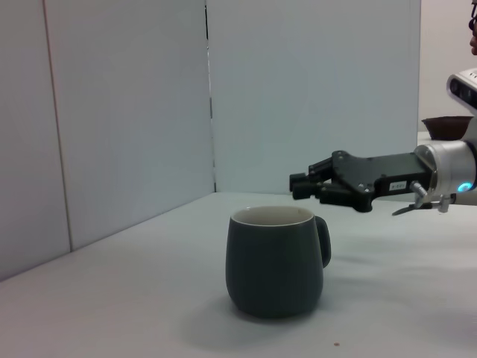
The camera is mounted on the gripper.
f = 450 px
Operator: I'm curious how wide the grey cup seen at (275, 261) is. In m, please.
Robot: Roughly 0.091 metres.
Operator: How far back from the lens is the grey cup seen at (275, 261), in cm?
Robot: Roughly 39.8 centimetres.
